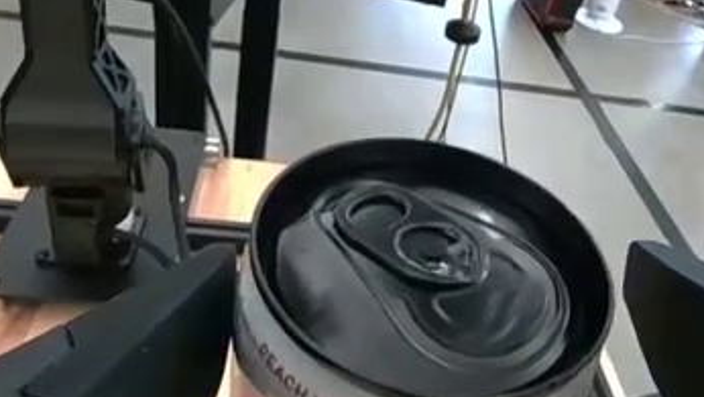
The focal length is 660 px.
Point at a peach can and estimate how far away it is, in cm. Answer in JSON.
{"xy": [414, 332], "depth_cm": 8.9}
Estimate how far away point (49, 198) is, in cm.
43.7
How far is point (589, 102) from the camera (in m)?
2.773
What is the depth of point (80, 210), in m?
0.440
